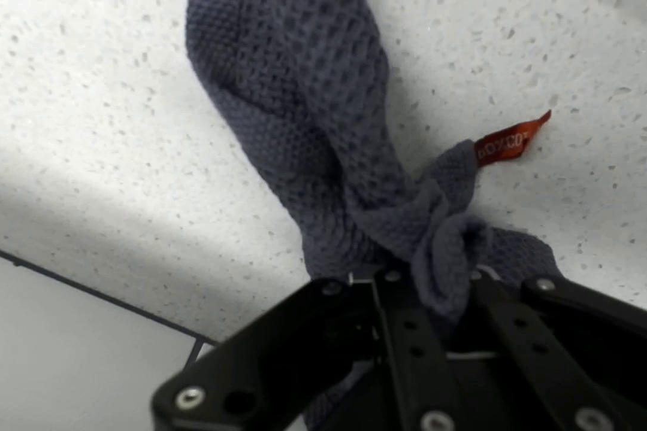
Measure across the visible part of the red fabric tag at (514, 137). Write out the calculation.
Physical span: about 1.2 cm
Edges: (510, 127), (521, 154)
Span in pixels = sqrt((521 - 510)^2 + (154 - 127)^2) = 29 px
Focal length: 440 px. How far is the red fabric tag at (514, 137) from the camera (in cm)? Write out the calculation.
Depth = focal length * physical span / span in pixels = 440 * 1.2 / 29 = 18.2 cm
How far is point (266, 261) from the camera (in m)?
0.237
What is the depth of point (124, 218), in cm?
23.4
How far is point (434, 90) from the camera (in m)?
0.168
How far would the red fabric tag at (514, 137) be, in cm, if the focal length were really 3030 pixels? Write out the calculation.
Depth = focal length * physical span / span in pixels = 3030 * 1.2 / 29 = 125.4 cm
